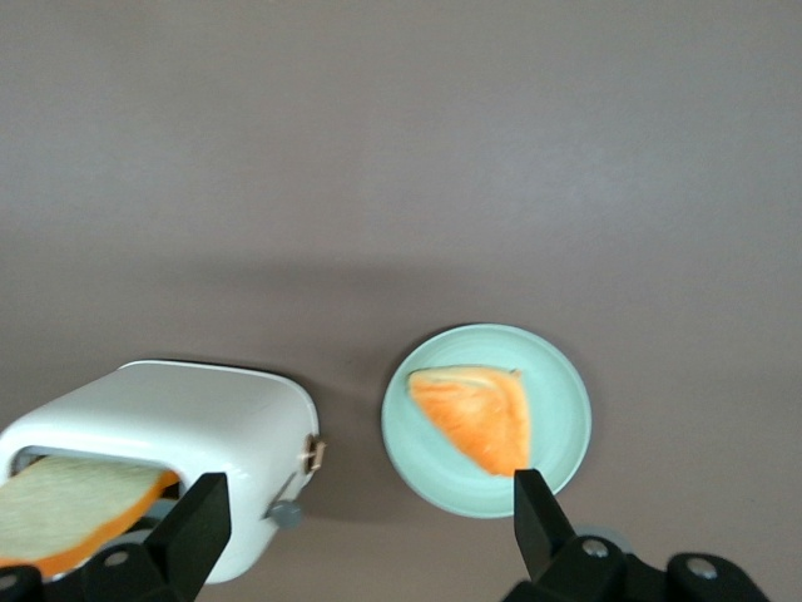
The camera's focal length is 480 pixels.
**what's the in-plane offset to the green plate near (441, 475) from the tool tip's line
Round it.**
0.04 meters to the right; 0.17 meters down

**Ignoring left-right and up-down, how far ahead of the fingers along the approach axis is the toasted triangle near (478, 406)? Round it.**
0.28 meters

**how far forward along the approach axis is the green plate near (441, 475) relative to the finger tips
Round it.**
0.33 meters

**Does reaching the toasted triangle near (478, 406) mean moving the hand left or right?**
right

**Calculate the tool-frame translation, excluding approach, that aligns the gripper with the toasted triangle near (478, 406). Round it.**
0.07 meters to the right; 0.08 meters down

